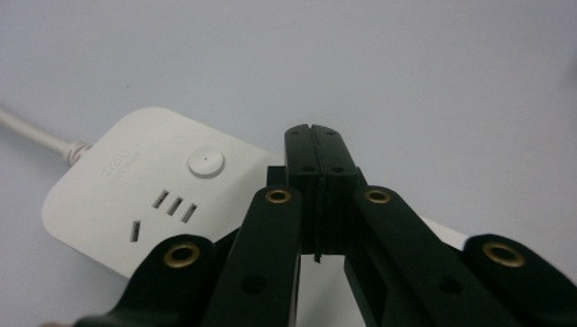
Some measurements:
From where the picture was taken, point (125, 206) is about 11 cm away.
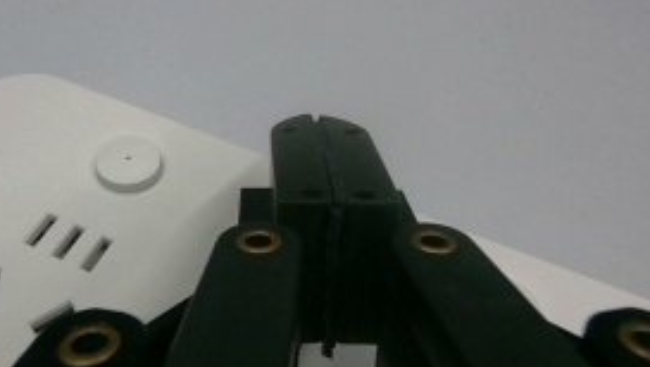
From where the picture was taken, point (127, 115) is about 12 cm away.
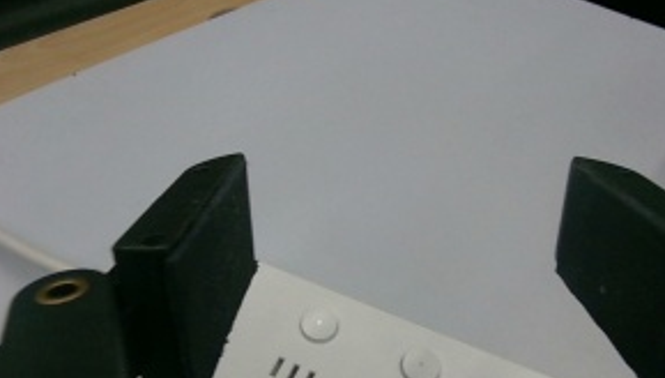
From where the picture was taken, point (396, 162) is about 31 cm away.
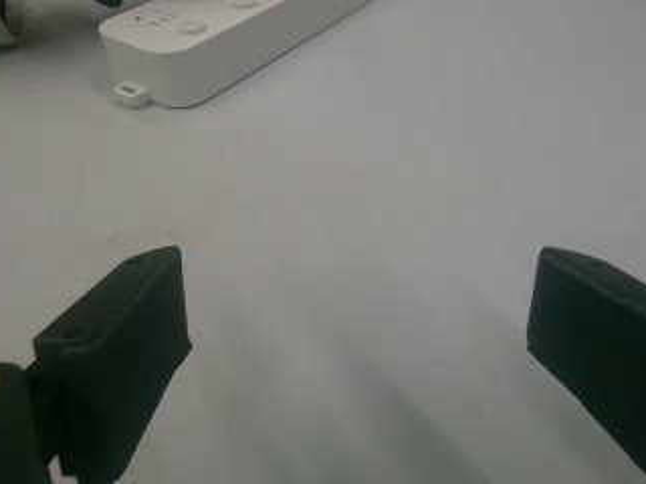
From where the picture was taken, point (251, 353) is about 14 cm away.
